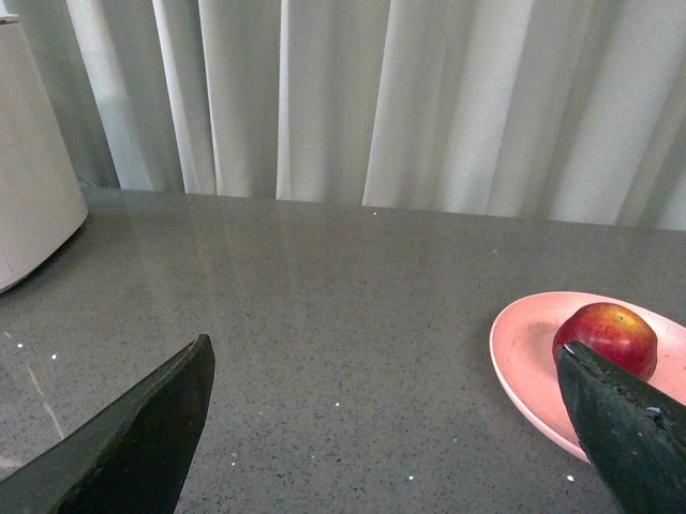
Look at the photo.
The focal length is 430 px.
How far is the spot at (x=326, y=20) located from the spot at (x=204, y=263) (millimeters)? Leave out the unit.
378

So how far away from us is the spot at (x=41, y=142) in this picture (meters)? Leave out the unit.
0.548

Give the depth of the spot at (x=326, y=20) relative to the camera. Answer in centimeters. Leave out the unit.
59.1

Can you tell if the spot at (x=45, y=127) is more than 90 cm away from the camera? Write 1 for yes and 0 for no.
0

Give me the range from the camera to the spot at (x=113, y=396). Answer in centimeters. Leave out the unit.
39.0

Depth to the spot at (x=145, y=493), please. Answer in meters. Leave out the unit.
0.074

